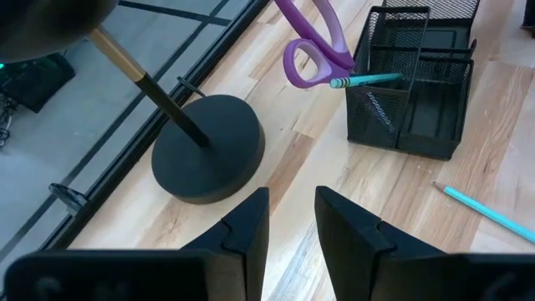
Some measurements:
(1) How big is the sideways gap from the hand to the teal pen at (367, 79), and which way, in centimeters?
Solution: 7.3 centimeters to the right, more or less.
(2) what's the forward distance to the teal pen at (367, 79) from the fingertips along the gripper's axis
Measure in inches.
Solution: 5.6 inches from the fingertips.
